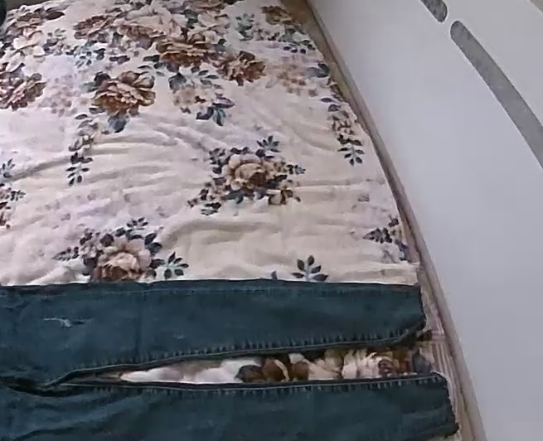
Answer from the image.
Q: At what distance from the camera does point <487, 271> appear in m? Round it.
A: About 0.66 m.
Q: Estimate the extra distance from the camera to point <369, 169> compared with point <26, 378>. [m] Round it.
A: About 0.31 m.
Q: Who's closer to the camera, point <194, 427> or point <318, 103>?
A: Point <194, 427> is closest.
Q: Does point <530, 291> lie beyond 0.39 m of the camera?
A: yes
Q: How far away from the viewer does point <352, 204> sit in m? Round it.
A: 0.88 m, roughly.
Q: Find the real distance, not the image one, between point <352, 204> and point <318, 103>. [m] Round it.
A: Somewhere around 0.29 m.
